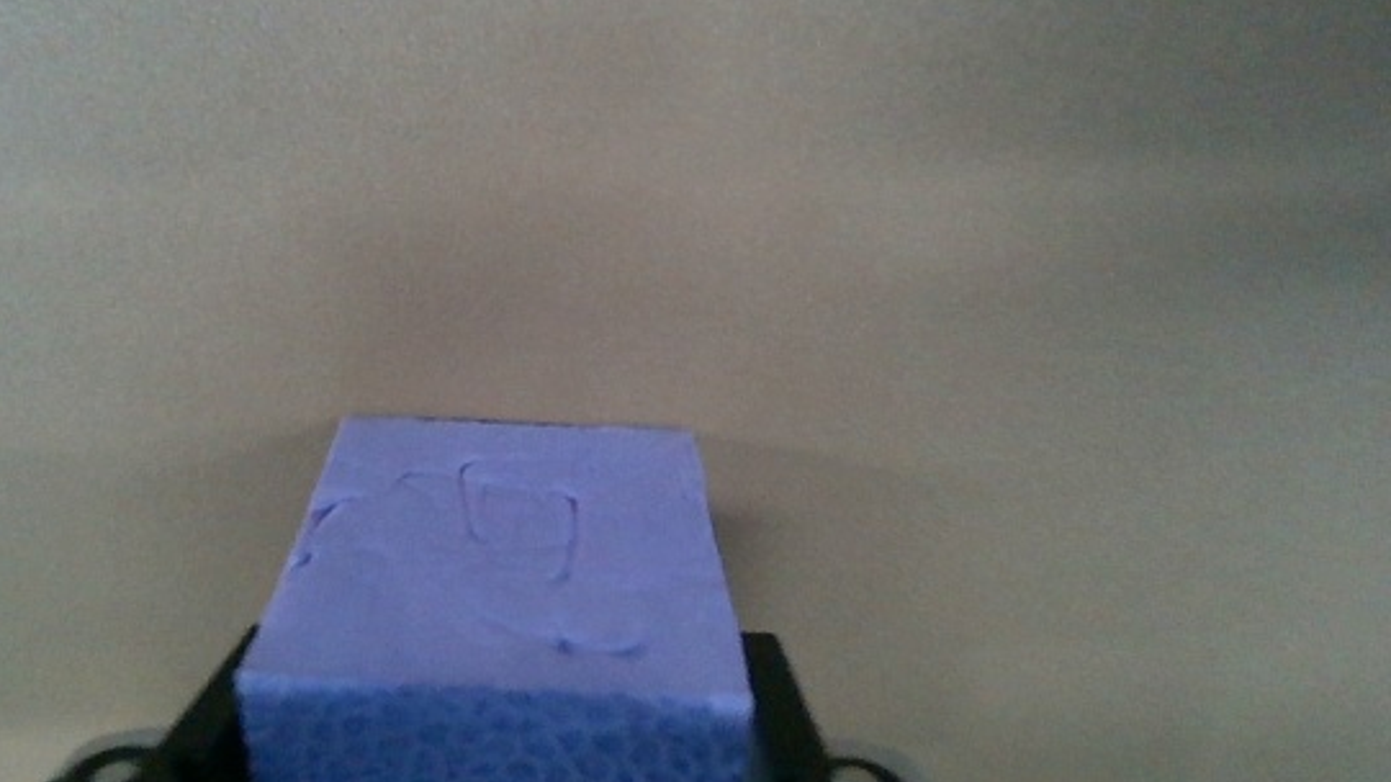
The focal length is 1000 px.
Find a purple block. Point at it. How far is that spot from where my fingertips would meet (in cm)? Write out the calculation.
Where the fingertips would meet: at (513, 701), depth ≈ 16.4 cm
Purple block: at (497, 698), depth ≈ 11.3 cm
Ahead = object depth − fingertip depth = 11.3 − 16.4 = -5.1 cm
Right of the fingertips ≈ 0.1 cm
Down from the fingertips ≈ -2.0 cm
Total distance = √(ahead² + right² + down²) = √((-5.1)² + 0.1² + (-2.0)²) = 5.5 cm
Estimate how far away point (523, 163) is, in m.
0.149
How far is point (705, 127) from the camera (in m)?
0.146
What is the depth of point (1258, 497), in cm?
17.0
